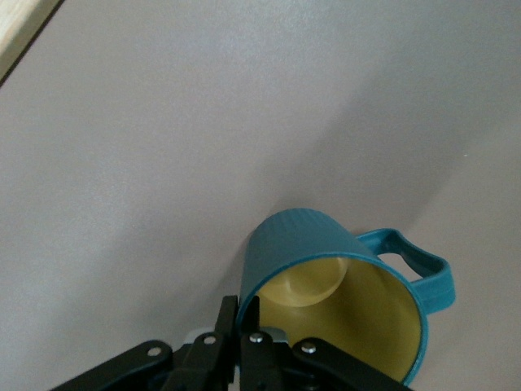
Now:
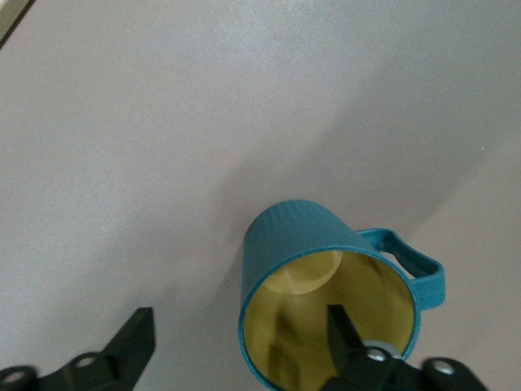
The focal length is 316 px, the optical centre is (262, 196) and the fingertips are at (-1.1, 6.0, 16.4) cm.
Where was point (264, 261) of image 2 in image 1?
[263, 267]
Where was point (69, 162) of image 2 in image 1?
[81, 166]
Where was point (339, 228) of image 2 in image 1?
[338, 234]
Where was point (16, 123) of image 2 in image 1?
[32, 129]
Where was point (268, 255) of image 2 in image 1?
[267, 260]
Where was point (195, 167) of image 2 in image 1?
[198, 171]
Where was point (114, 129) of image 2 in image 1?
[123, 135]
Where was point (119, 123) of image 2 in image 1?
[127, 130]
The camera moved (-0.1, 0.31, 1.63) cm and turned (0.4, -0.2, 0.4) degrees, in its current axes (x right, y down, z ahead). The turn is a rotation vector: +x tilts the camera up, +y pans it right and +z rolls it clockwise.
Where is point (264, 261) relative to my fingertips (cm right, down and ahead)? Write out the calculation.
Same point in image 1: (263, 267)
Lens distortion: small
Without the rotation = (263, 267) rotated by (-0.4, 0.2, -0.4) degrees = (265, 269)
Shift in y = 269 − 261 = 8 px, too small to triangulate
Depth by eye ≈ 14.5 cm
Right of the camera = (x − centre x) × depth ÷ focal length = (264 − 262) × 14.5 ÷ 316 = 0.1 cm
Down from the camera = (y − centre y) × depth ÷ focal length = (261 − 196) × 14.5 ÷ 316 = 3.0 cm
From the fingertips = (right, down, depth) − fingertips = (0.1, 3.0, 14.5) − (-1.1, 6.0, 16.4) = (1.2, -3.0, -1.9) cm
Between the fingers? no
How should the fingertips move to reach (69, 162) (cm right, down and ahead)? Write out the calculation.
Same point in image 1: (81, 166)
Lens distortion: small
Without the rotation = (81, 166) rotated by (-0.4, 0.2, -0.4) degrees = (82, 170)
Shift in x = 82 − 69 = 13 px
Pixels from centre = 82 − 262 = -180 px
Depth = (focal length × move right − pixels from centre × move ahead) ÷ shift = (316 × (-0.1) − (-180) × 1.63) ÷ 13 = (-31.6 − (-293.4)) ÷ 13 = 261.8 ÷ 13 = 20.1 cm
Right of the camera = (x − centre x) × depth ÷ focal length = (69 − 262) × 20.1 ÷ 316 = -12.3 cm
Down from the camera = (y − centre y) × depth ÷ focal length = (162 − 196) × 20.1 ÷ 316 = -2.2 cm
From the fingertips = (right, down, depth) − fingertips = (-12.3, -2.2, 20.1) − (-1.1, 6.0, 16.4) = (-11.2, -8.2, 3.7) cm
Between the fingers? no
